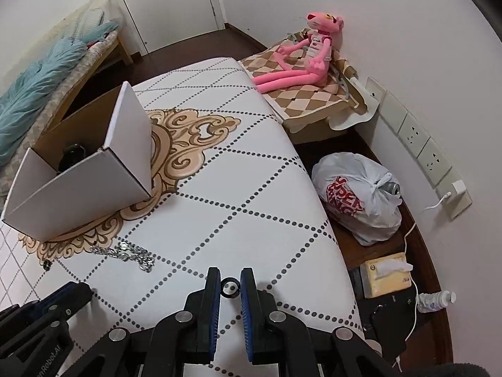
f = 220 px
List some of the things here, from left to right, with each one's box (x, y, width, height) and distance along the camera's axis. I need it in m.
white cardboard box: [2, 82, 150, 159], 0.137 m
small black object: [58, 144, 30, 30], 0.224 m
silver chain: [90, 241, 65, 31], 0.172 m
pink panther plush toy: [253, 13, 91, 81], 0.447 m
white plastic bag: [311, 152, 91, 94], 0.432 m
white power outlet: [366, 77, 20, 27], 0.432 m
small black object: [370, 305, 40, 60], 0.388 m
white power outlet: [380, 92, 28, 42], 0.406 m

